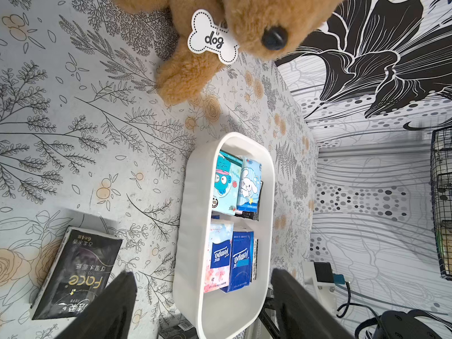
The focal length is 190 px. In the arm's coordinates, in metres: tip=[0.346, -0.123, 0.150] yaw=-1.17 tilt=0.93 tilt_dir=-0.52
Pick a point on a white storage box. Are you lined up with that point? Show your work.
White storage box: pixel (220, 312)
Where the gripper would land if lowered vertically: (104, 231)
Offset right in the picture ≈ 0.144 m
Offset up in the picture ≈ -0.127 m
Picture right, in the arm's axes = (cos(yaw), sin(yaw)) = (cos(-1.17), sin(-1.17)) = (0.390, -0.921)
Picture up, in the arm's axes = (-sin(yaw), cos(yaw)) = (0.921, 0.390)
Move = offset right × picture right + offset up × picture up = 0.144 × (0.390, -0.921) + (-0.127) × (0.921, 0.390) = (-0.061, -0.182) m
Goal = tip + move = (0.346, -0.123) + (-0.061, -0.182) = (0.285, -0.305) m
Length of the move = √((-0.061)² + (-0.182)²) = 0.192 m
Lined up (within 0.02 m)? 0.192 ≥ 0.02, so no
